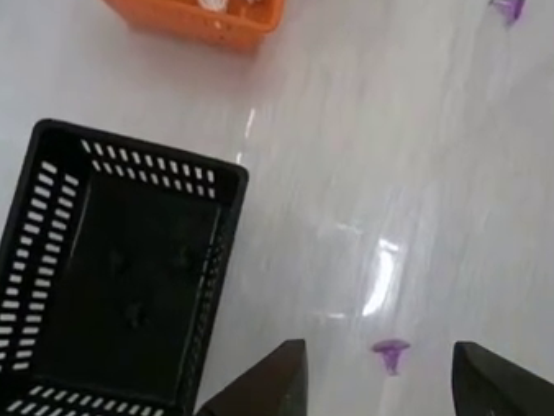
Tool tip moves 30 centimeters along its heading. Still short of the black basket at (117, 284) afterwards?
No
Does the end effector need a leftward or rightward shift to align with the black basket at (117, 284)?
Left
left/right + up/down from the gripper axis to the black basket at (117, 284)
Left 14.1 centimeters and down 6.0 centimeters
